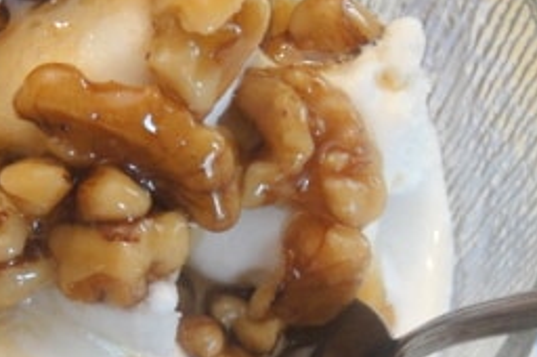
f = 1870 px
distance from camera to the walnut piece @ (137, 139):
21.6 cm
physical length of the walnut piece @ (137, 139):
2.8 cm
